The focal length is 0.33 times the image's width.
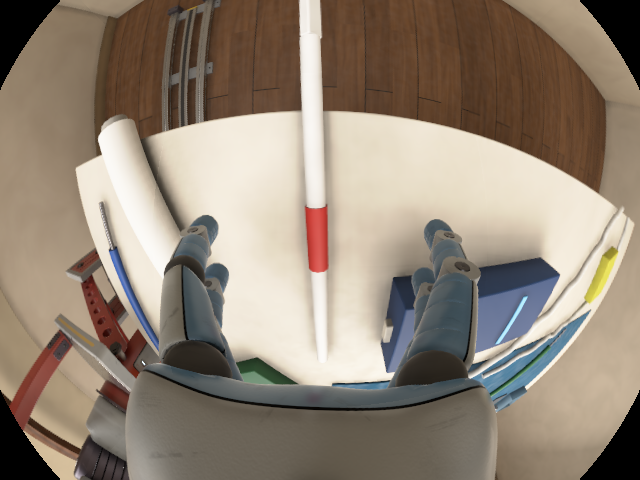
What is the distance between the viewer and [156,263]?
0.163 meters

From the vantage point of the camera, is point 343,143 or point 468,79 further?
point 468,79

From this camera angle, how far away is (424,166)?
16.1cm

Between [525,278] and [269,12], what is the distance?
1.226 metres

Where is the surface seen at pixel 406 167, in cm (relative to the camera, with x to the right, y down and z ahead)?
(7.3, -6.1, 16.2)

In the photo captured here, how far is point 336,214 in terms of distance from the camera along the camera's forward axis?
0.184m

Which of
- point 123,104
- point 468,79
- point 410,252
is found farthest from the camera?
point 123,104

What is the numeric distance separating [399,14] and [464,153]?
1.039 metres

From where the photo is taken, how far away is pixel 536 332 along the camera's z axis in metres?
0.295

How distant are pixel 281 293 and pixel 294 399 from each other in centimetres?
20.4

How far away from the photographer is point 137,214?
0.467 feet

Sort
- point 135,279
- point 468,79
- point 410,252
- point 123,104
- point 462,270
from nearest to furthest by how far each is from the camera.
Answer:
point 462,270, point 410,252, point 135,279, point 468,79, point 123,104

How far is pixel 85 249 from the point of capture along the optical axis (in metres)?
0.718

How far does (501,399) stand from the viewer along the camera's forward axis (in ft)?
1.842

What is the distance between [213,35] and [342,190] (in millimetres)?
1134

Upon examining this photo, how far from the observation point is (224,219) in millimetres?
188

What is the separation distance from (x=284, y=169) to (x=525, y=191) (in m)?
0.267

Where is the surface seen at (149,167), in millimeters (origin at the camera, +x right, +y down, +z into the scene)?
(-168, -72, 154)

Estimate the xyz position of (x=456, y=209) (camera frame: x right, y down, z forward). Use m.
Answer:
(0.133, -0.030, 0.176)

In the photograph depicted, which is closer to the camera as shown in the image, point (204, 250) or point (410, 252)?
point (204, 250)

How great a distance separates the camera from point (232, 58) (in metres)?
0.650

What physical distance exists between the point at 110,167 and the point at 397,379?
0.810 feet

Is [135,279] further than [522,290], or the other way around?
[135,279]
